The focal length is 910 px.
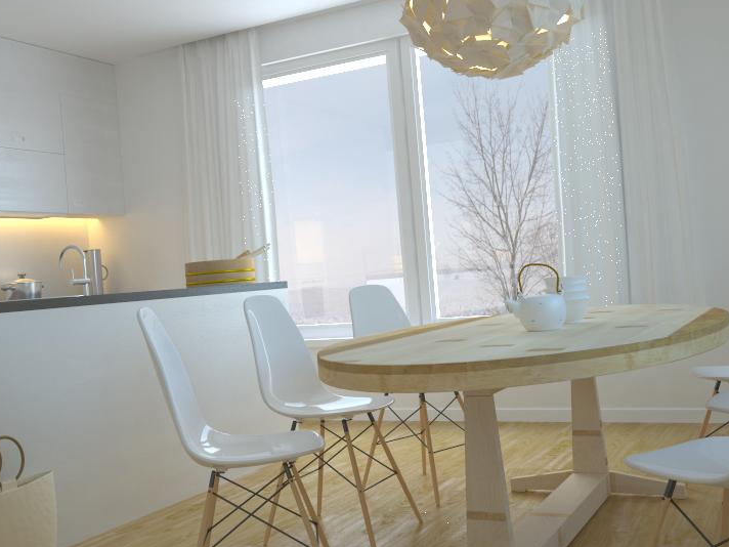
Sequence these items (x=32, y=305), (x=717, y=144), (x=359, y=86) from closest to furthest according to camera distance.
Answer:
1. (x=32, y=305)
2. (x=717, y=144)
3. (x=359, y=86)

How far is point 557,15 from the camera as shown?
2960mm

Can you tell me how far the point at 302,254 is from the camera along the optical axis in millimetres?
6250

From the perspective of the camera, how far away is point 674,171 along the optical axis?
16.5 ft

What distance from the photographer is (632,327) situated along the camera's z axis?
2.73m

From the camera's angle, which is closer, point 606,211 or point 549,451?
point 549,451

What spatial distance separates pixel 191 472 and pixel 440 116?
2829 mm

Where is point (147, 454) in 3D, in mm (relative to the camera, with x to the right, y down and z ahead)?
(-931, 777, 3857)

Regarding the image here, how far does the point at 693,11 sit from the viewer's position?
16.5ft

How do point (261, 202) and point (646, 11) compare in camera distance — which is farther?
point (261, 202)

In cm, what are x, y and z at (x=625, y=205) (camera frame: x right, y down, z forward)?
(146, -38, 518)

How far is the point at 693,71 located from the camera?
5.04 metres

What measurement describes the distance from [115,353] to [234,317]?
2.96ft

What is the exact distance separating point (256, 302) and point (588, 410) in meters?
1.38

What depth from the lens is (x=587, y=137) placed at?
5.21 metres

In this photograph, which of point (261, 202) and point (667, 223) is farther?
point (261, 202)

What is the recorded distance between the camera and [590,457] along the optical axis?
364cm

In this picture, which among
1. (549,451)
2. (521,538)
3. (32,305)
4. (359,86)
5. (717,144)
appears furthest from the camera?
(359,86)

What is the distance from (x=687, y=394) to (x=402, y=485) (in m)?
2.34

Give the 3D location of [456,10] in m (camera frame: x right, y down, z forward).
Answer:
(0.29, -0.84, 2.92)

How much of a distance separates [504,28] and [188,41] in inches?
154

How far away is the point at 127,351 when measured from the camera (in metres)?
3.79

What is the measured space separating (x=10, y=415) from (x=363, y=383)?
5.36 ft
